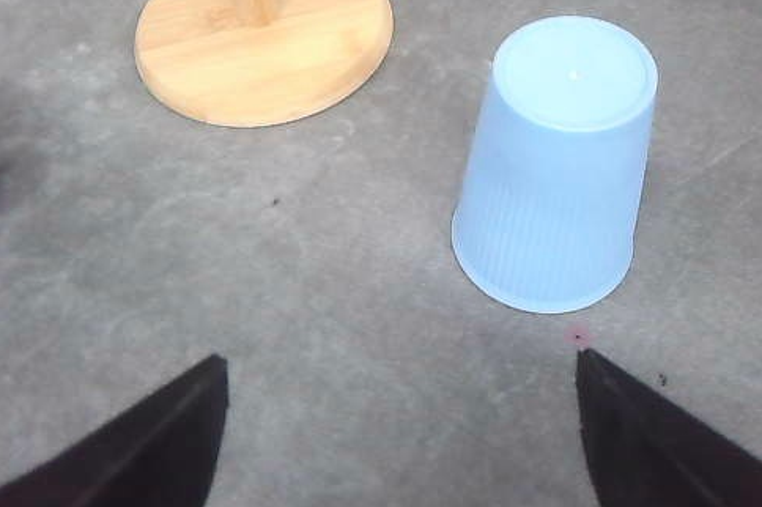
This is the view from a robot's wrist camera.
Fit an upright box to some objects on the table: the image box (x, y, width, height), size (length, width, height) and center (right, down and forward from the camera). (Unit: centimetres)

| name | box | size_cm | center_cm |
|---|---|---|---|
| light blue cup | [452, 16, 206, 297] | [6.7, 6.7, 10.7] | [7.1, -2.6, 28.2] |

